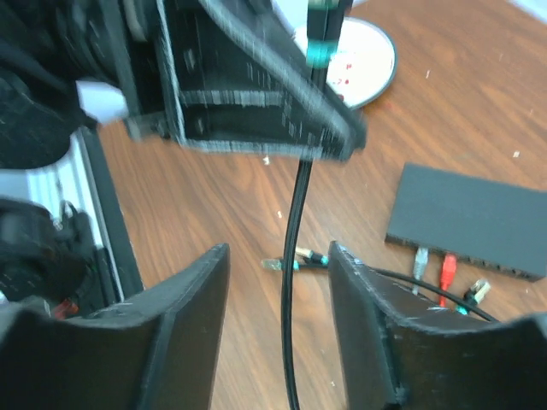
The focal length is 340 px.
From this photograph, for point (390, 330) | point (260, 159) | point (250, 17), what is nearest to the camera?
point (390, 330)

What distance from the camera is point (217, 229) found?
44.1 cm

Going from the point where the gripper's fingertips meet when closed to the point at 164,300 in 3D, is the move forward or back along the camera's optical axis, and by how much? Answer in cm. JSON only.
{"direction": "back", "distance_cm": 6.5}

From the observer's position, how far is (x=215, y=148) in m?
0.156

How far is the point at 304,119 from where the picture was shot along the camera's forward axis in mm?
137

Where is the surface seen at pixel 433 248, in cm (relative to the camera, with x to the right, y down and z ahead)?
(16.6, 4.1, 36.2)

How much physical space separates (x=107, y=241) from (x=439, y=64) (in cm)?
54.9

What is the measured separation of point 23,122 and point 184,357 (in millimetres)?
194

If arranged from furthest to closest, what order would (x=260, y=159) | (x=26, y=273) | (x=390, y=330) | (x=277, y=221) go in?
1. (x=260, y=159)
2. (x=277, y=221)
3. (x=26, y=273)
4. (x=390, y=330)

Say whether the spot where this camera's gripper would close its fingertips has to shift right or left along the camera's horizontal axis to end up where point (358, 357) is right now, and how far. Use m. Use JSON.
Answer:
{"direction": "right", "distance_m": 0.022}

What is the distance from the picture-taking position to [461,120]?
1.493 feet

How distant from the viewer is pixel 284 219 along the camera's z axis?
43.1 cm

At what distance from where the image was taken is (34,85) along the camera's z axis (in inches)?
7.59

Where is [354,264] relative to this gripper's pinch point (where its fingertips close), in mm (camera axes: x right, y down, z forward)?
(27, 1, -31)

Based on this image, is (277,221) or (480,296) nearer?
(480,296)

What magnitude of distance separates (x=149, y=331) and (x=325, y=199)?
15.09 inches

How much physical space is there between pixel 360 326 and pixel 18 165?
9.46 inches

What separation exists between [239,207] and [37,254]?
0.227 meters

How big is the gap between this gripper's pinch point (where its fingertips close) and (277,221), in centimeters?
28.2

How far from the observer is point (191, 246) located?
436 millimetres

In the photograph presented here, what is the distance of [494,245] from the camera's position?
35.1 centimetres

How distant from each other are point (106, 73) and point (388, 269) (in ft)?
1.079

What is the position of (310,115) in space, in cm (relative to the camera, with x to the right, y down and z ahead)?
(1.2, -3.8, 13.5)

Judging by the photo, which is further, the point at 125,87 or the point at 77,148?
the point at 77,148

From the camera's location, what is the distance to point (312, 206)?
0.432 m

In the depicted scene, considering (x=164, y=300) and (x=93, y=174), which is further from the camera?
(x=93, y=174)

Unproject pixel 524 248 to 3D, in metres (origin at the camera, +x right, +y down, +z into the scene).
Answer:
(0.253, 0.040, 0.344)
